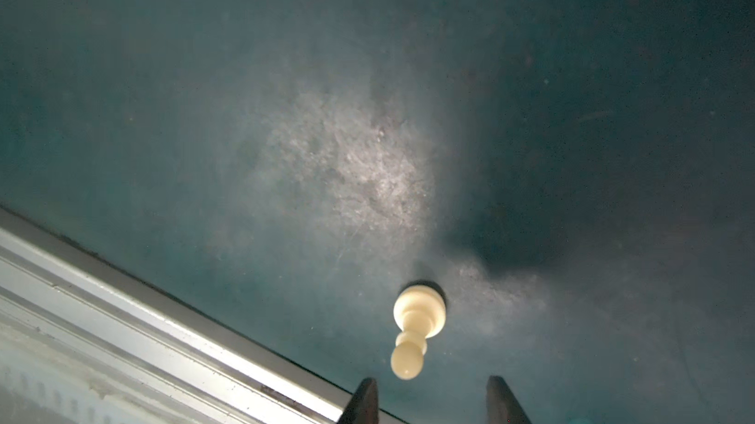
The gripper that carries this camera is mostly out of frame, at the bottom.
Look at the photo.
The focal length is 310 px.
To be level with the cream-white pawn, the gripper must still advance 3.3 cm.
